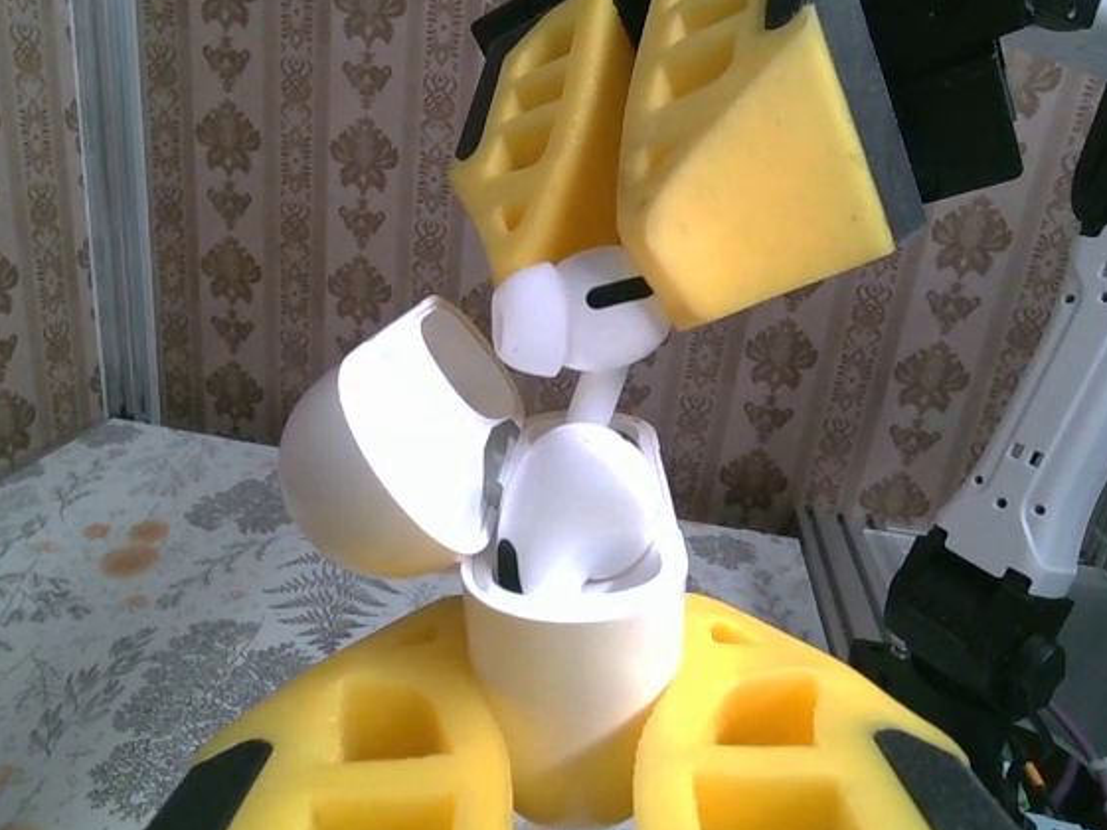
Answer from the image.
If the robot picked up the lid, would it need to carry it left or right to reach the white case at (580, 661)?
A: right
B: left
-> A
To land on the lid, should the white case at (580, 661) move up or down on screen?
A: up
B: down
-> A
I'm curious, is the lid wider than 4 cm?
A: No
B: Yes
-> A
